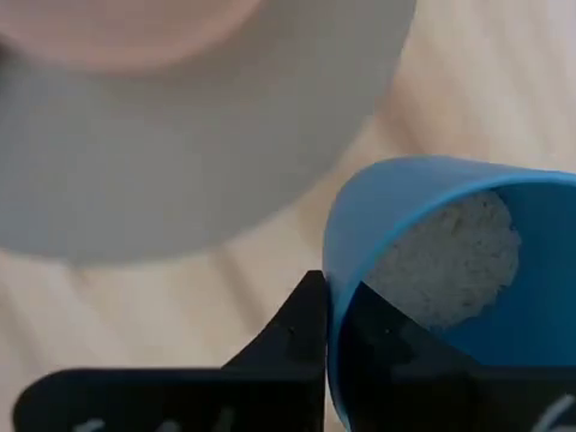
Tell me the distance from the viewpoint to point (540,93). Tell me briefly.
238 mm or so.
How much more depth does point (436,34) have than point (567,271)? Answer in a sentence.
I'd say 110 mm.
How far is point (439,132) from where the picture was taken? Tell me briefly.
About 239 mm from the camera.
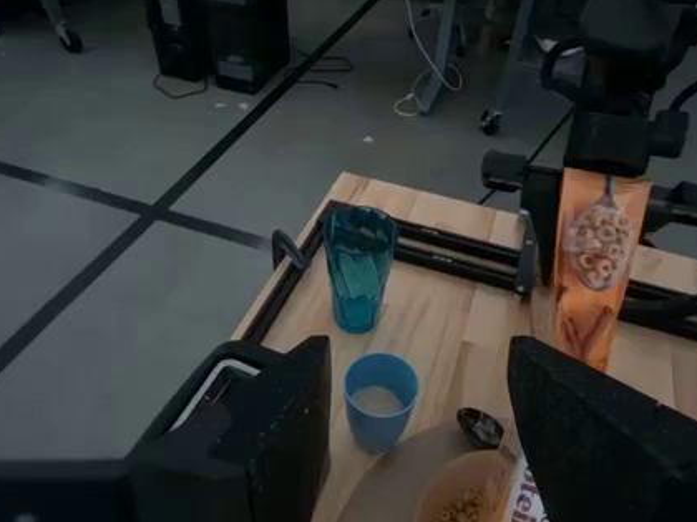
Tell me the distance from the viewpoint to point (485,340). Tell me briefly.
724 mm or so.
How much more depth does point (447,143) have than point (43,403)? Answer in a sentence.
I'd say 1125 mm.
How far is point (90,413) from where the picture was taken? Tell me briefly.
About 1548 mm from the camera.
